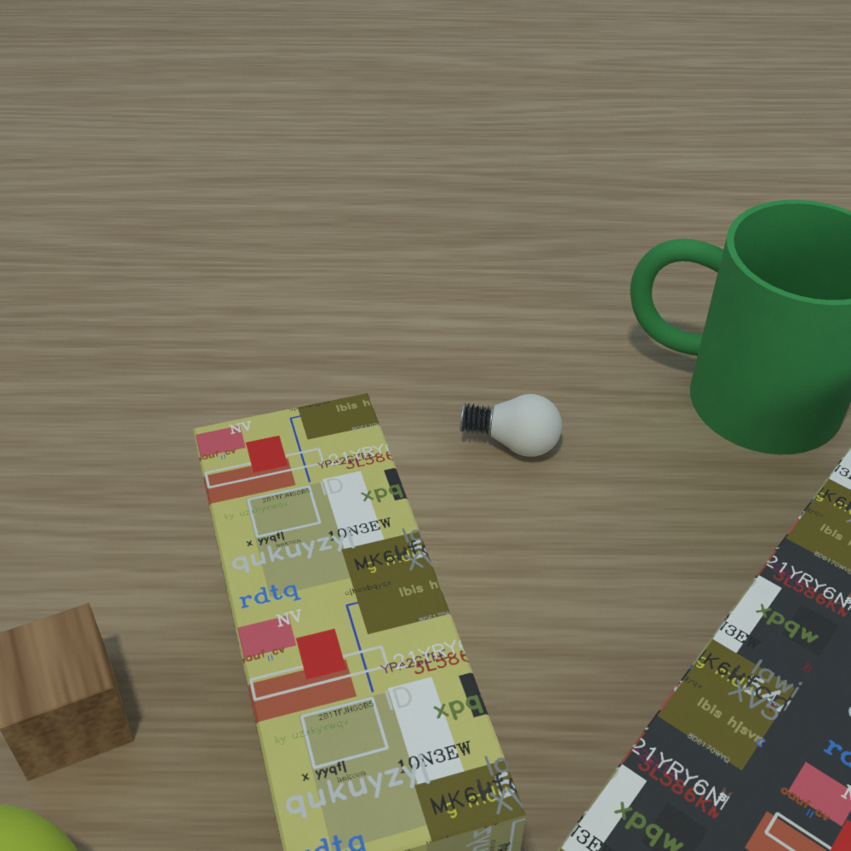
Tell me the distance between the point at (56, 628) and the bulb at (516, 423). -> 20.5 cm.
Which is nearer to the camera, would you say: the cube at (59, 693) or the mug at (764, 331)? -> The cube.
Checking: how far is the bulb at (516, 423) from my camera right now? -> 48.4 cm.
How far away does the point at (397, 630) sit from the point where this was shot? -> 33.5 cm.
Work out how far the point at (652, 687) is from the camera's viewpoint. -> 42.1 cm.
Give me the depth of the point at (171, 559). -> 46.1 cm.
